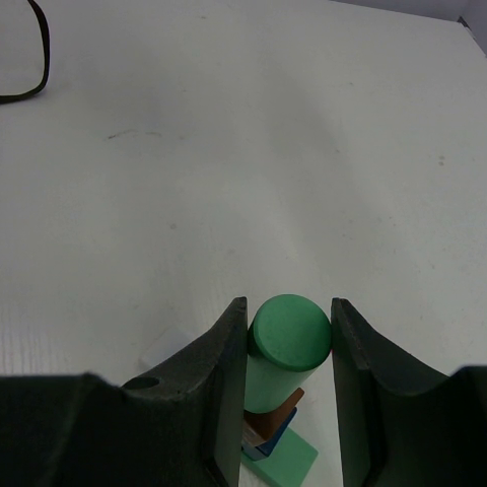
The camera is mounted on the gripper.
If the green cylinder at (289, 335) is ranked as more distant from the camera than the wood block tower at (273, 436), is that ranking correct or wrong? Wrong.
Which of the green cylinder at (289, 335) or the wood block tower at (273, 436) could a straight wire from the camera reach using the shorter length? The green cylinder.
